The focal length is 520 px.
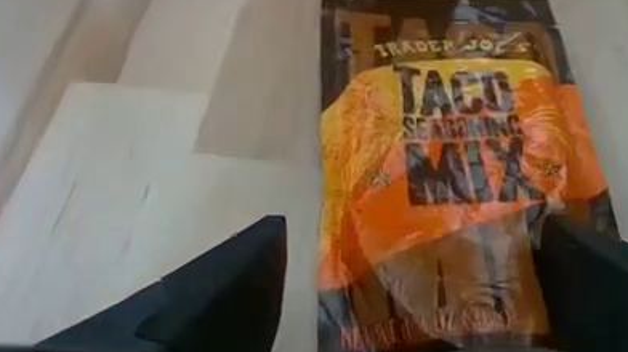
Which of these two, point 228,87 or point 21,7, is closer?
point 228,87

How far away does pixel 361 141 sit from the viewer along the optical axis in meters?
0.14

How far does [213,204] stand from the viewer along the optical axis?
146mm

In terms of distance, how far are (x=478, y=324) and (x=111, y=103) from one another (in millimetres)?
124

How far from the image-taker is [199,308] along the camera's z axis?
69 millimetres

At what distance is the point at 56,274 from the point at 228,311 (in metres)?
0.08

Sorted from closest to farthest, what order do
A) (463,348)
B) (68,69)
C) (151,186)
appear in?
(463,348) → (151,186) → (68,69)

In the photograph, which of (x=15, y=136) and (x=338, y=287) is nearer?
(x=338, y=287)

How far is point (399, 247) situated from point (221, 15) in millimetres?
108

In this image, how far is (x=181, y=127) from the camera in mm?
159

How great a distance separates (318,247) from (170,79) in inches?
2.91

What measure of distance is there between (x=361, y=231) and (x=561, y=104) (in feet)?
0.24

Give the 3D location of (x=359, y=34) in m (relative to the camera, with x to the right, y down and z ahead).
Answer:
(0.015, -0.046, 0.165)

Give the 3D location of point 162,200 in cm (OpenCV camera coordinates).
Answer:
(-4.1, 0.7, 14.7)

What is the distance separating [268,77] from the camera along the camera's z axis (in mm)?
166

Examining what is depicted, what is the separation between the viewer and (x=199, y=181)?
5.88 inches

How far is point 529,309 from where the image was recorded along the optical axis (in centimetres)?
10.7

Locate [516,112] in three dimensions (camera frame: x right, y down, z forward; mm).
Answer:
(58, -18, 142)

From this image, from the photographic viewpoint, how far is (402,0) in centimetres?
17.4

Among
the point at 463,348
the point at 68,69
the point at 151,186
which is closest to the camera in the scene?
the point at 463,348

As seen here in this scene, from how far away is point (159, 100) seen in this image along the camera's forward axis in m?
0.16
